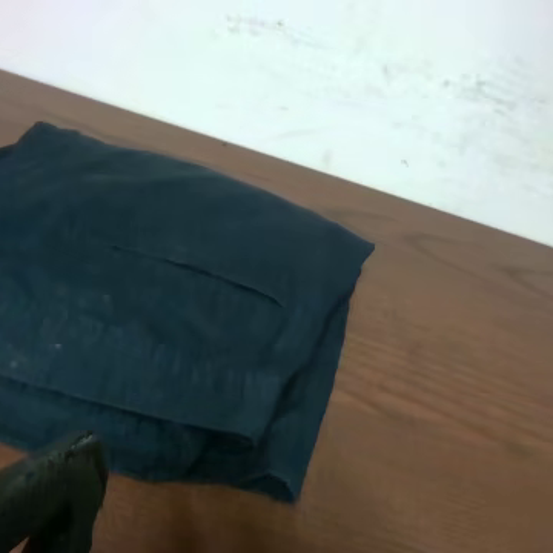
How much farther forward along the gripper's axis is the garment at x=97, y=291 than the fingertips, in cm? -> Estimated 16.9 cm.
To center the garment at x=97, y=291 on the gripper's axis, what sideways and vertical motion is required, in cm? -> Go 13.2 cm left and 5.3 cm down.
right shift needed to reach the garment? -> No.
